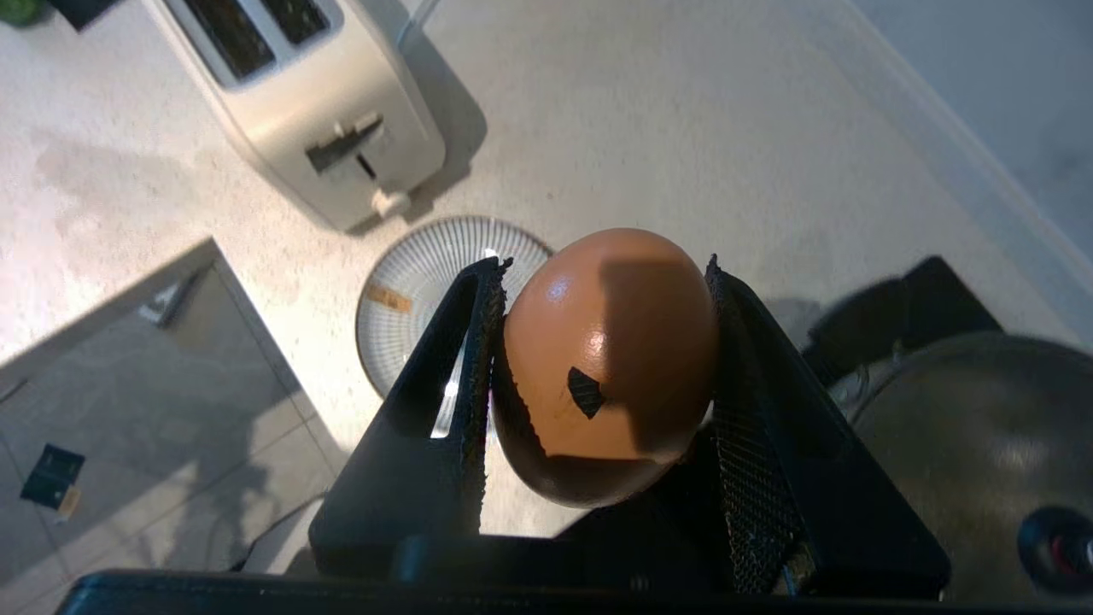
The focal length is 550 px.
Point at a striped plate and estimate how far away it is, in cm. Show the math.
Location: (427, 289)
Endpoints: (357, 343), (518, 228)
Span in the image = √((518 − 357)² + (343 − 228)²) = 198 px
Real span ≈ 16.7 cm
Distance = focal length × real span / span in the image = 550 × 16.7 / 198 = 46.4 cm
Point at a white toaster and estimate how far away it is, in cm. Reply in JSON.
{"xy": [317, 111], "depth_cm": 35.0}
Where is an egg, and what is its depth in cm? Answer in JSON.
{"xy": [608, 366], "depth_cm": 9.1}
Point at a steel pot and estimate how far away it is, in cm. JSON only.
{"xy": [965, 453], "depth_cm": 35.1}
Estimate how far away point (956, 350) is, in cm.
34.8
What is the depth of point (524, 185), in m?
0.50
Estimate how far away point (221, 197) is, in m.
0.51
